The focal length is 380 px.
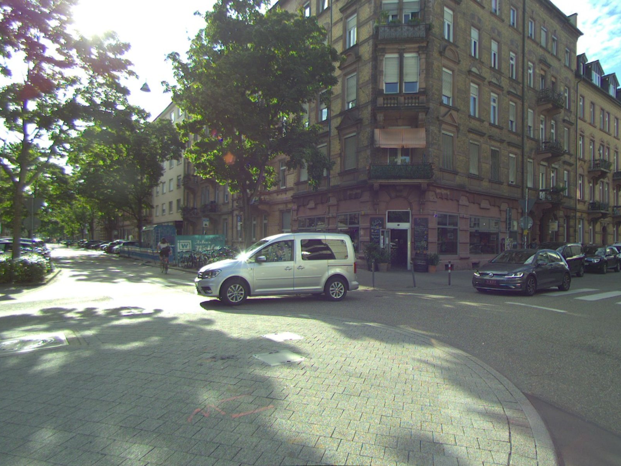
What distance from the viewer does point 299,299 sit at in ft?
32.1

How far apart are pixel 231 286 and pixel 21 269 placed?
33.0 ft

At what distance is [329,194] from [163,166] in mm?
38796

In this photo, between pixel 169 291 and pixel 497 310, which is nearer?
pixel 497 310

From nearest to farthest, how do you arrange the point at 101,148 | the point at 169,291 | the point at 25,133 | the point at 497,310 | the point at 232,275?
the point at 497,310 → the point at 232,275 → the point at 169,291 → the point at 25,133 → the point at 101,148

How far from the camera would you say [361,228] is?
20.7m

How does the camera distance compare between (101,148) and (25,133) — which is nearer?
(25,133)

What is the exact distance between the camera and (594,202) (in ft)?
111

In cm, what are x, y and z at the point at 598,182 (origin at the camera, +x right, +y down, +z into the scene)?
(2782, -469, 3566)

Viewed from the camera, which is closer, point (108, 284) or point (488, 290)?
point (488, 290)

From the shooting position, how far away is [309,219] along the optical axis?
89.7 ft

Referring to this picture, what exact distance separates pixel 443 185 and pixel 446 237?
10.2 ft

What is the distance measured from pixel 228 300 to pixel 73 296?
171 inches

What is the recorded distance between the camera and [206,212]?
3920cm

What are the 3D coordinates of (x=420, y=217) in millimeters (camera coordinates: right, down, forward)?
(5790, -772, 19836)

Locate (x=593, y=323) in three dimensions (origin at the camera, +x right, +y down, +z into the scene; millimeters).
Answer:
(5488, 1680, 7151)

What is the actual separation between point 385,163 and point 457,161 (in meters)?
4.94

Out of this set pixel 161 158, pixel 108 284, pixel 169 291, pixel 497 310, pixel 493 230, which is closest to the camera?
pixel 497 310

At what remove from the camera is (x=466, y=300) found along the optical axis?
9.61 metres

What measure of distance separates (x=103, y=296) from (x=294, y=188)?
57.4 ft

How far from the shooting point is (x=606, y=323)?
23.2 ft

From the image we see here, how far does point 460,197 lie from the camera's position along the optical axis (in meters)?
21.5

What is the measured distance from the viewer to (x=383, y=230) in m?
20.0
